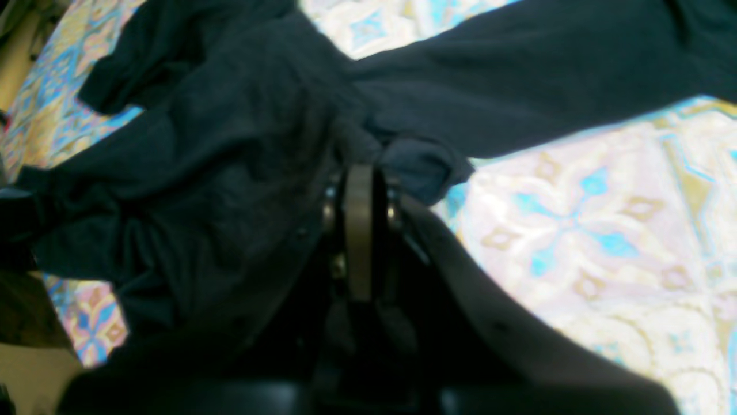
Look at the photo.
<question>Depth to pixel (497, 181), please. Reply in plain English.</question>
<answer>16.9 cm.</answer>
<question>Give the depth of pixel (179, 306) relative to the camera. Reply in plain English.</question>
<answer>Estimated at 19.6 cm.</answer>
<question>Work out how far pixel (606, 231) is from the camera's viewpoint. Reply in plain English.</question>
<answer>That's 14.7 cm.</answer>
<question>What's the z-distance of pixel (163, 152) from the camera? Reply in plain English.</question>
<answer>About 23.1 cm from the camera.</answer>
<question>Tell me the distance between the camera and pixel (147, 283). Reply in plain English.</question>
<answer>Its depth is about 20.5 cm.</answer>
